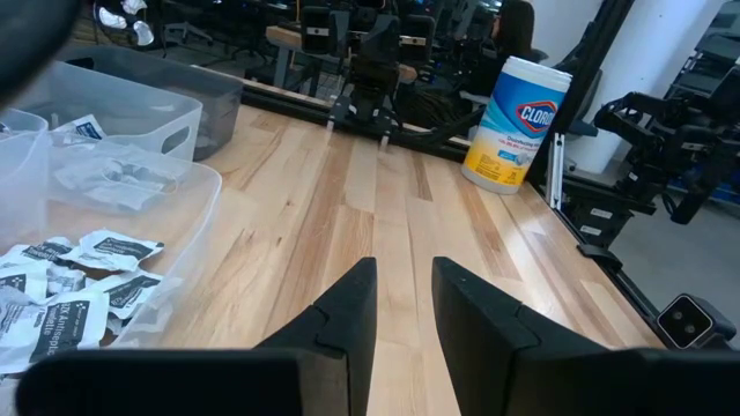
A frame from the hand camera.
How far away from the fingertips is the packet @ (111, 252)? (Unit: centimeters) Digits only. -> 27.1
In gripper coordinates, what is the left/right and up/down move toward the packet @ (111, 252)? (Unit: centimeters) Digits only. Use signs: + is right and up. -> -20.9, -7.0
